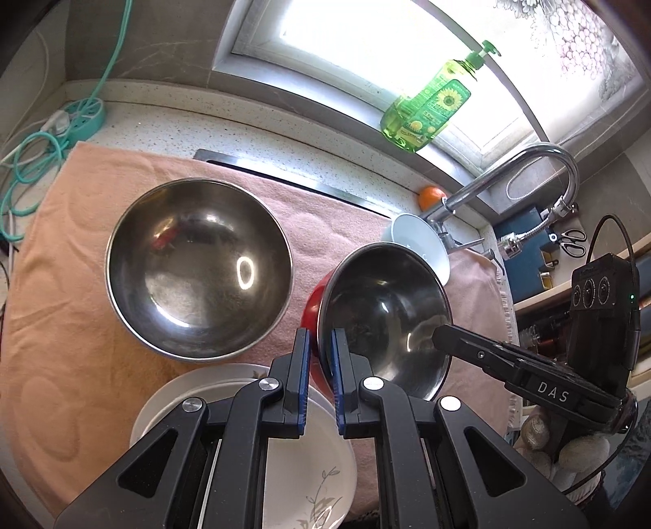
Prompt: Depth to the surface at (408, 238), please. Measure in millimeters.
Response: 338 mm.

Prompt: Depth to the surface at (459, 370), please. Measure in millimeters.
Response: 341 mm.

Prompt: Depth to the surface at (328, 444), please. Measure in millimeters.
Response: 179 mm.

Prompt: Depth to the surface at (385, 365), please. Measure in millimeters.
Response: 170 mm.

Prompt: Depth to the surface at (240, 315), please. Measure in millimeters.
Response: 193 mm.

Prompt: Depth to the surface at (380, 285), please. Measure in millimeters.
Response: 179 mm.

